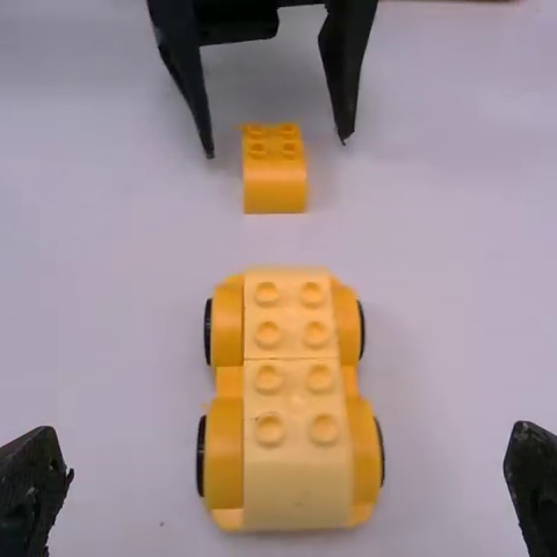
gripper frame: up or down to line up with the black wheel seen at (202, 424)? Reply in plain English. Move the gripper down.
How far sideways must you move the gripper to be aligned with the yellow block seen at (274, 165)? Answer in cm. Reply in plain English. Approximately 0.5 cm to the left.
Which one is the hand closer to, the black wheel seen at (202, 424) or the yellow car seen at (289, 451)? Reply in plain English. The yellow car.
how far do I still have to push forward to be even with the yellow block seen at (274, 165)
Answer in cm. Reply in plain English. Roughly 16.0 cm.
